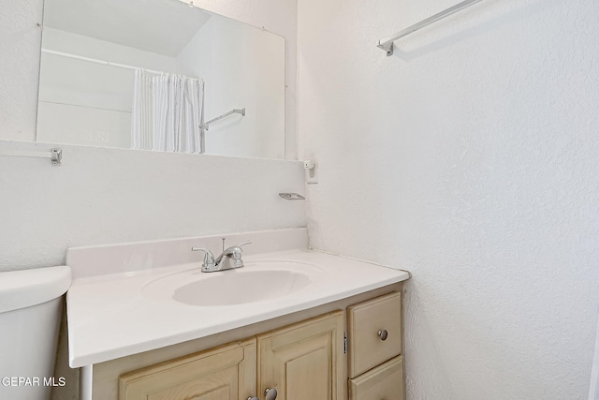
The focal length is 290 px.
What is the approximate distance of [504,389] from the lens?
0.77 m

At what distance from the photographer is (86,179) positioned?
94 centimetres

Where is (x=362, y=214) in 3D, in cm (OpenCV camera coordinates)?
(25, 6, 115)

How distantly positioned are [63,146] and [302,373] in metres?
0.98

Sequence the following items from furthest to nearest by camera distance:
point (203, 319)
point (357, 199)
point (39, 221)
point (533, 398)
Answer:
point (357, 199) → point (39, 221) → point (533, 398) → point (203, 319)

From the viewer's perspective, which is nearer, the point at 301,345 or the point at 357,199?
the point at 301,345

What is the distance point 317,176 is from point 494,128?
734 millimetres

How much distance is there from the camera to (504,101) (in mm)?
771

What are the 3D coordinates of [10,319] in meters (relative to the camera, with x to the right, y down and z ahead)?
(-0.64, 0.27, 0.64)

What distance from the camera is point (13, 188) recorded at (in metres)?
0.84

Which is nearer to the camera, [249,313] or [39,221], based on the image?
[249,313]

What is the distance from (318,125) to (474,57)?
0.67 m

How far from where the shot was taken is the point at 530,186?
727 millimetres

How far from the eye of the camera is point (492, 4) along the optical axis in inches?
31.3

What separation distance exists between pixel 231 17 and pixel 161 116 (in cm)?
60

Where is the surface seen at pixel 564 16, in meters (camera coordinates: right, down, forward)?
(0.62, -0.43, 0.68)

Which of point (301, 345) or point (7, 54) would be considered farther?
point (7, 54)

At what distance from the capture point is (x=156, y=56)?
1.13m

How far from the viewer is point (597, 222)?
0.63 meters

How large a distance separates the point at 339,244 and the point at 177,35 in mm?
1109

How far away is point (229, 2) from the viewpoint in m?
1.32

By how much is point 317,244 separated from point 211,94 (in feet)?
2.73

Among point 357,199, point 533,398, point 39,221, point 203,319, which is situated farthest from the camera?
point 357,199
